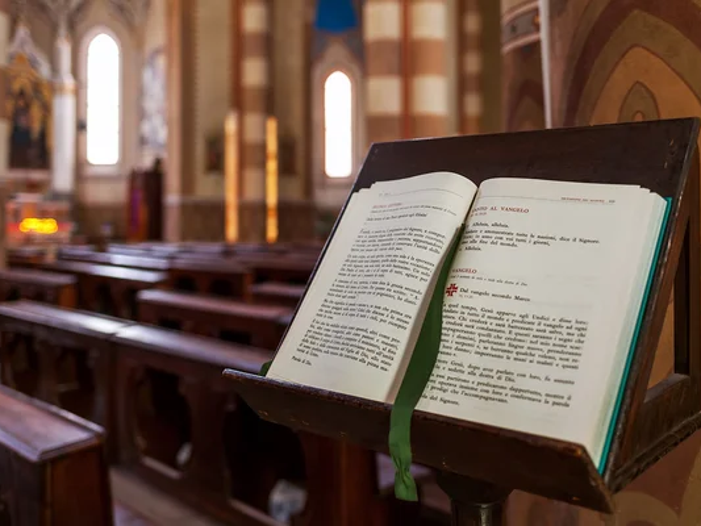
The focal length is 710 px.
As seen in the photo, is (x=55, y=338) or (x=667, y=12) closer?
(x=667, y=12)

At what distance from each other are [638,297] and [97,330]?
6.47 feet

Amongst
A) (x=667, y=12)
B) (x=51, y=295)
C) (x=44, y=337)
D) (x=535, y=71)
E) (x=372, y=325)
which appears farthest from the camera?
(x=51, y=295)

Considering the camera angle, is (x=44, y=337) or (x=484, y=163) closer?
(x=484, y=163)

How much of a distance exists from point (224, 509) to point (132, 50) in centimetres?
1770

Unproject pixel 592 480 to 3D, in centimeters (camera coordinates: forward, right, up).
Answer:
(69, 24, -21)

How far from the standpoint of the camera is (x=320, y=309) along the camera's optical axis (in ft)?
3.39

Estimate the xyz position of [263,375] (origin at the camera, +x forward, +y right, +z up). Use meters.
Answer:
(1.04, -0.13, -0.16)

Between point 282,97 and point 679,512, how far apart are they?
12949 mm

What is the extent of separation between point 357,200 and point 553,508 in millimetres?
888

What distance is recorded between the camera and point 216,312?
283cm

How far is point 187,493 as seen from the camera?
6.76 feet

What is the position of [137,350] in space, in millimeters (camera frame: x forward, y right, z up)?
(2177, -659, -271)

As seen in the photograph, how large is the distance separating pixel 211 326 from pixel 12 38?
16.4 meters

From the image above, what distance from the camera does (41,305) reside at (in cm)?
304

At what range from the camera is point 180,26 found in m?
12.6

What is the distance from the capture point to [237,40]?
41.6 ft

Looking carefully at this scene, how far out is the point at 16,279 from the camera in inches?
175

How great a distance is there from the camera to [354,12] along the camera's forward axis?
1669 centimetres

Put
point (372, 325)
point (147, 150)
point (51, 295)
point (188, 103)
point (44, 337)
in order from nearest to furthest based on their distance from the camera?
point (372, 325)
point (44, 337)
point (51, 295)
point (188, 103)
point (147, 150)

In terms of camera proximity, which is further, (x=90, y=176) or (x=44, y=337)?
(x=90, y=176)

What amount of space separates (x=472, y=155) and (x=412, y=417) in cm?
42

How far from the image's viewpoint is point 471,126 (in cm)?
1319
